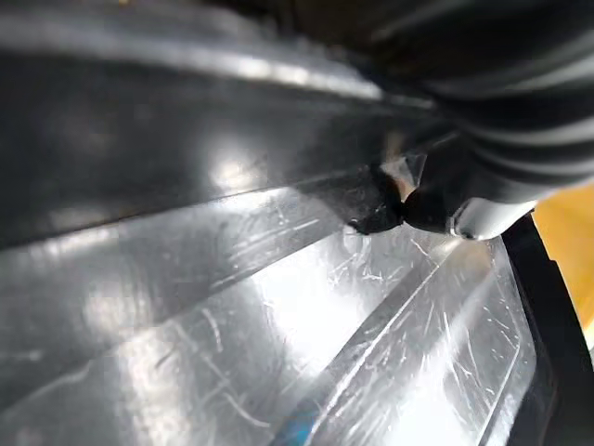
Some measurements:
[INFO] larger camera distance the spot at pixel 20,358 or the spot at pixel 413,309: the spot at pixel 413,309
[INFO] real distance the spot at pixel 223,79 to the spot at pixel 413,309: 0.094 meters
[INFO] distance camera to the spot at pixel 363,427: 0.077 meters
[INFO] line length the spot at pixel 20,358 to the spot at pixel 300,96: 0.053 meters
